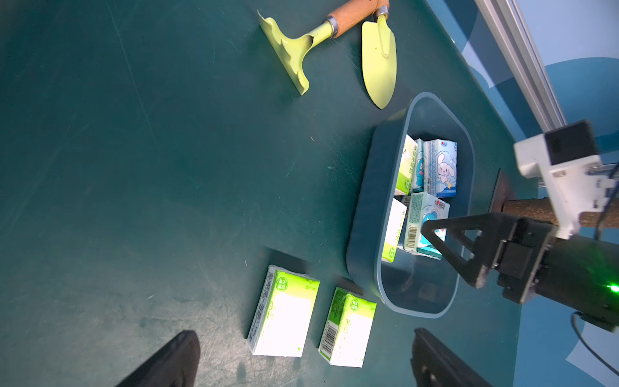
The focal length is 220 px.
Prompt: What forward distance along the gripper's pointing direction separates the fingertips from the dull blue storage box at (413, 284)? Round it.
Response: 7 inches.

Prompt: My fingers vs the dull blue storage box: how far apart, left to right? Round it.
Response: Right by 6 inches.

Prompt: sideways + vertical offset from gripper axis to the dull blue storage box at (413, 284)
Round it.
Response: Right by 6 inches, then down by 6 inches.

